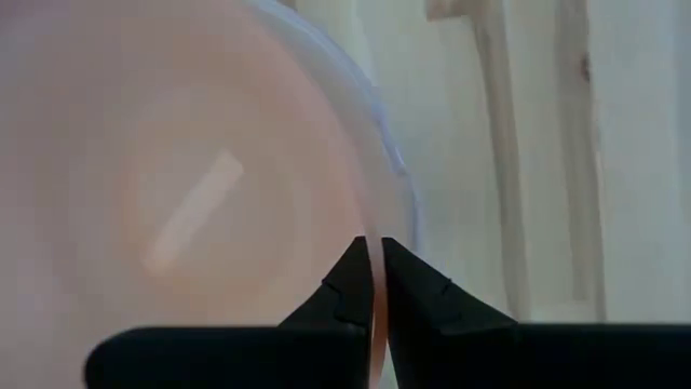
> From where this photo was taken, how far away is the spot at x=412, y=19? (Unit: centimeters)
19.9 centimeters
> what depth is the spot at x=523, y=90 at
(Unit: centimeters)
19.9 centimeters
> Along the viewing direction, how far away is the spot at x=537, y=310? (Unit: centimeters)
20.9 centimeters
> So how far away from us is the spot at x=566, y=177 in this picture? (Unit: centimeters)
20.2 centimeters
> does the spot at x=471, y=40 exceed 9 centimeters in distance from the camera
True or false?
true
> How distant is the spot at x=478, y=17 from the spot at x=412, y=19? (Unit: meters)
0.037 meters
